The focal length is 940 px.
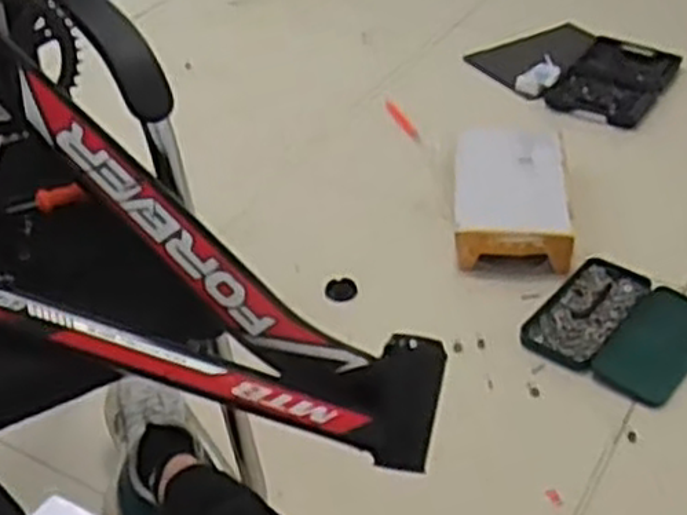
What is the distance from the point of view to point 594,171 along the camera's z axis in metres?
1.769

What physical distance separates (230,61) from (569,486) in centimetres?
135.7

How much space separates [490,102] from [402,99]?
0.189 m

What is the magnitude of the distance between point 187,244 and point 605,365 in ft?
2.611

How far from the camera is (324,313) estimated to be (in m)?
1.539

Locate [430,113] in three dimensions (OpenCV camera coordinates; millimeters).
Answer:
(180, -299, 1958)

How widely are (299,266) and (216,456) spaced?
18.42 inches

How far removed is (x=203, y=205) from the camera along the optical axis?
175.5 cm

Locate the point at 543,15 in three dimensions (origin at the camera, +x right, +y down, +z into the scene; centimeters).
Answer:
(50.8, -61.5, 239.2)

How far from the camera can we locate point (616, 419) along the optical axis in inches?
52.31

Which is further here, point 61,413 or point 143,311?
point 61,413

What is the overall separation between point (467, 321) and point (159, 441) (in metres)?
0.554

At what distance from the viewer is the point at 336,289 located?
158.0 cm

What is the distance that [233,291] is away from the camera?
2.761 feet

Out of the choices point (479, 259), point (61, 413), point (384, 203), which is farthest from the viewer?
point (384, 203)

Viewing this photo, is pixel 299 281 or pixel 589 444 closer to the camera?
pixel 589 444

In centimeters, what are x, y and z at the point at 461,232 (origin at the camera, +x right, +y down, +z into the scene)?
(19.7, -4.2, 156.8)

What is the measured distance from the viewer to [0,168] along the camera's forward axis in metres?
1.057

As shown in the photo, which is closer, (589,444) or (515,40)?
(589,444)

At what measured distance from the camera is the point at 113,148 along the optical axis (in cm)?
85.3

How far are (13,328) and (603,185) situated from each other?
1.215 metres

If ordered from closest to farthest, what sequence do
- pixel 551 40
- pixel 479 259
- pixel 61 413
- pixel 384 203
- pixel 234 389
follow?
pixel 234 389, pixel 61 413, pixel 479 259, pixel 384 203, pixel 551 40

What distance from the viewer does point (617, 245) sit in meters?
1.627
